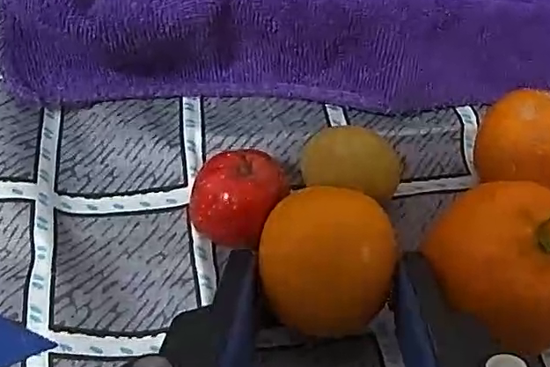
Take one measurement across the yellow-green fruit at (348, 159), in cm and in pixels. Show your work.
True size ≈ 2.6 cm
Opposite edges: (302, 150), (401, 170)
Apparent size = √((401 − 302)² + (170 − 150)²) = 101 px
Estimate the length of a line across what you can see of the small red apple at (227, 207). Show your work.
True size ≈ 2.4 cm
Opposite edges: (209, 240), (261, 151)
Apparent size = √((261 − 209)² + (240 − 151)²) = 103 px
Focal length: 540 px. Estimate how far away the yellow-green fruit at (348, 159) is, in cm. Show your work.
Distance from the camera = focal length × true size / apparent size = 540 × 2.6 / 101 = 13.9 cm
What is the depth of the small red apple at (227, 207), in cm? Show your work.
Distance from the camera = focal length × true size / apparent size = 540 × 2.4 / 103 = 12.6 cm
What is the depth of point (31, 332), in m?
0.10
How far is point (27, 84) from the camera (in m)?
0.14
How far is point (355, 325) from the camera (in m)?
0.11
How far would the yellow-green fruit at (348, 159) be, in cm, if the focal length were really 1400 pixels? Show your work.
Distance from the camera = focal length × true size / apparent size = 1400 × 2.6 / 101 = 36.0 cm
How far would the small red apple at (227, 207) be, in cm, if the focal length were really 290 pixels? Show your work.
Distance from the camera = focal length × true size / apparent size = 290 × 2.4 / 103 = 6.8 cm
